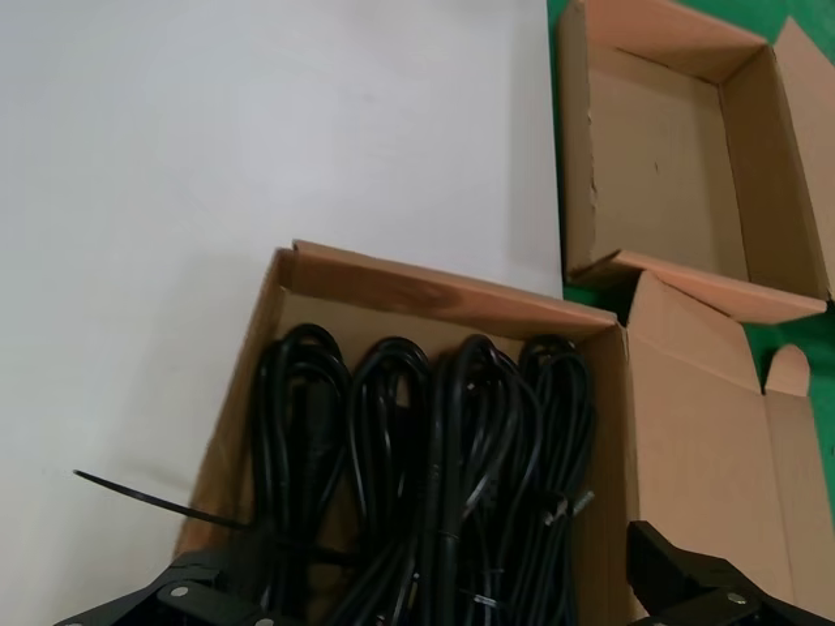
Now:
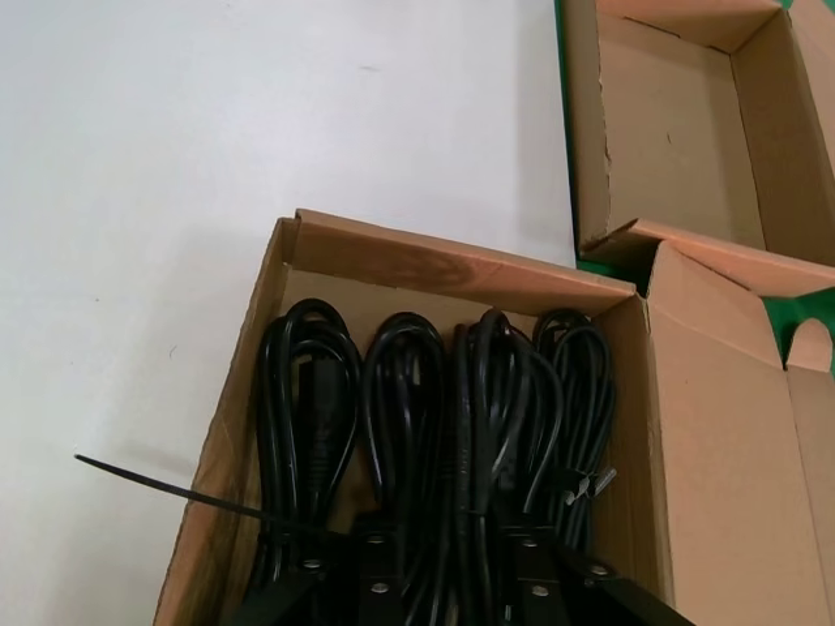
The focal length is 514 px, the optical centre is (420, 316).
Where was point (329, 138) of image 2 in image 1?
[327, 166]
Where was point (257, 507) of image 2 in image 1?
[250, 523]
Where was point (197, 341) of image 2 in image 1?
[197, 361]
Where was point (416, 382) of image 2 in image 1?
[402, 403]
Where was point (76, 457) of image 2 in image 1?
[75, 472]
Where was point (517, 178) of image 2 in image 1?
[508, 205]
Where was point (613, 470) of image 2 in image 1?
[591, 492]
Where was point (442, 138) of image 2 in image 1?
[437, 167]
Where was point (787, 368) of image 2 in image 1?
[765, 392]
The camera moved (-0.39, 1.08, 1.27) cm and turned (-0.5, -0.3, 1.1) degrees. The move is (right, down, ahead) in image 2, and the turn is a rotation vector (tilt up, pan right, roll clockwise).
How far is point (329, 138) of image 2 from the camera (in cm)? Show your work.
Same point in image 1: (327, 166)
Lens distortion: small
With the camera's turn undone = (327, 166) rotated by (0.5, 0.3, -1.1) degrees = (327, 163)
Parallax in y = 163 - 138 = 25 px
Pixels from centre = 163 - 316 = -153 px
Depth = (focal length * move down - pixels from centre * move ahead) / parallax = (514 * 1.08 - (-153) * 1.27) / 25 = (555.12 - (-194.31)) / 25 = 749.43 / 25 = 30.0 cm
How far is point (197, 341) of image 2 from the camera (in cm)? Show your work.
Same point in image 1: (197, 361)
Lens distortion: small
With the camera's turn undone = (197, 361) rotated by (0.5, 0.3, -1.1) degrees = (201, 361)
Parallax in y = 361 - 341 = 20 px
Pixels from centre = 361 - 316 = 45 px
Depth = (focal length * move down - pixels from centre * move ahead) / parallax = (514 * 1.08 - 45 * 1.27) / 20 = (555.12 - 57.15) / 20 = 497.97 / 20 = 24.9 cm
